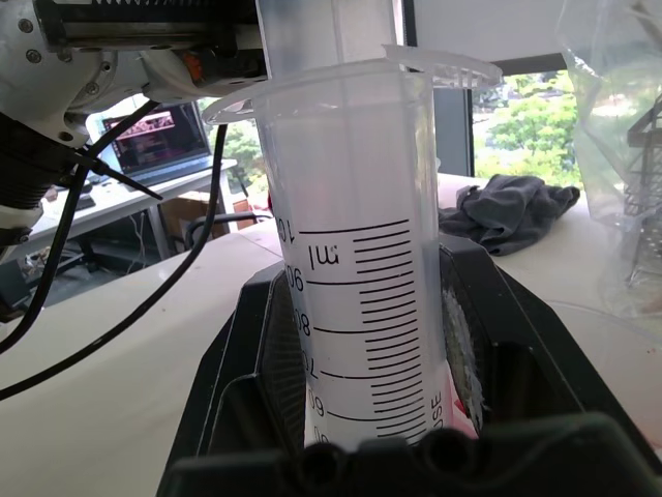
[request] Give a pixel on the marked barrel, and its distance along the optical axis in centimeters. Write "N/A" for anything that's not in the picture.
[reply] [356, 310], 7.9 cm
